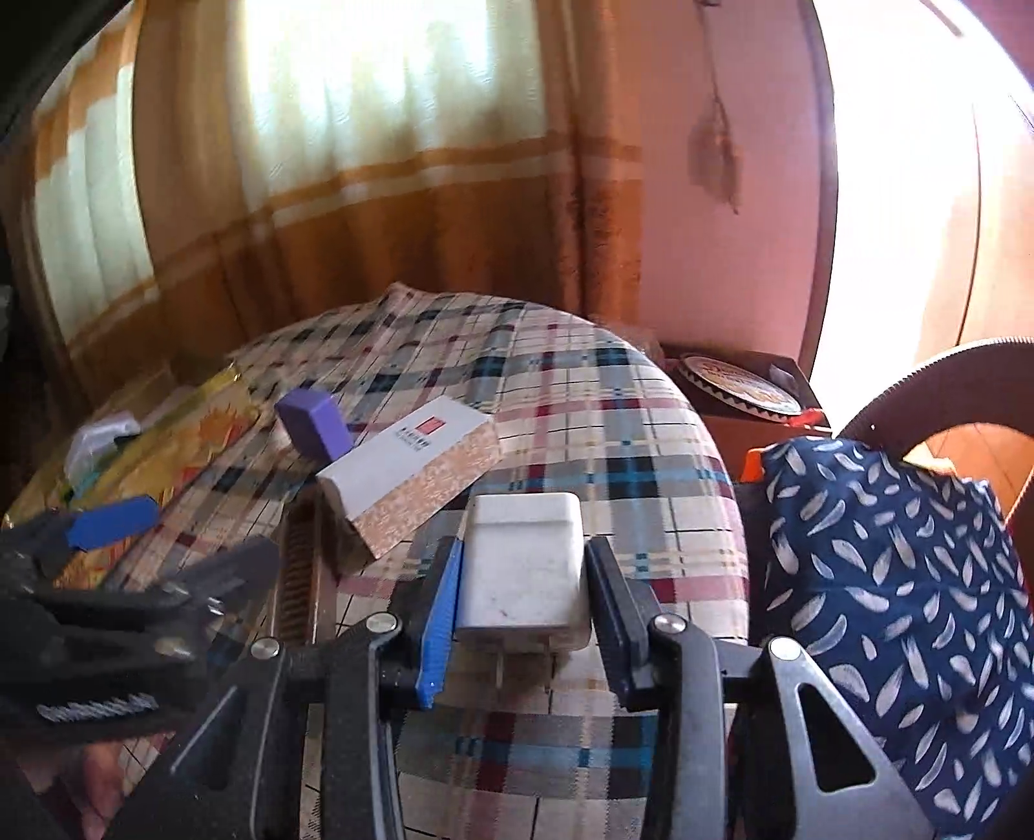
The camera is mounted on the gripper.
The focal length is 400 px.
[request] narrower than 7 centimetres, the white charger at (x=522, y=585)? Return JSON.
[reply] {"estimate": true}
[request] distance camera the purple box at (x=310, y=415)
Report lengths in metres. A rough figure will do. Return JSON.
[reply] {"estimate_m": 0.19}
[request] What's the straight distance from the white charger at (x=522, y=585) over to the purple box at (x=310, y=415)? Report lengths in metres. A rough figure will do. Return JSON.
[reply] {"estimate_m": 0.15}
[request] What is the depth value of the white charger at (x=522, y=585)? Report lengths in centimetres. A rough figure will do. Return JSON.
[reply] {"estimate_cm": 10}
